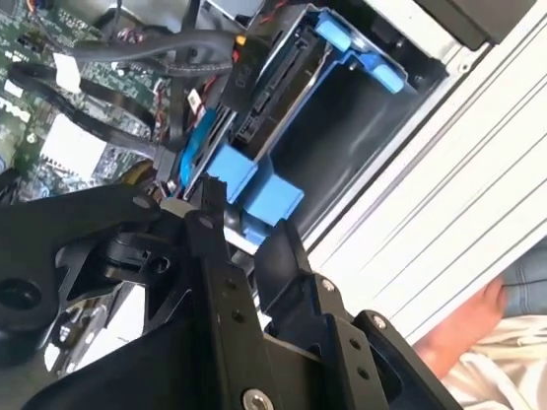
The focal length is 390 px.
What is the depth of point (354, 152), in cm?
22.1
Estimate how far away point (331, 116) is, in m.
0.269
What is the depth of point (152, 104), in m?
0.316
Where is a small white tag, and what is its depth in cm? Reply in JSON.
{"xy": [68, 74], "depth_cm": 20.5}
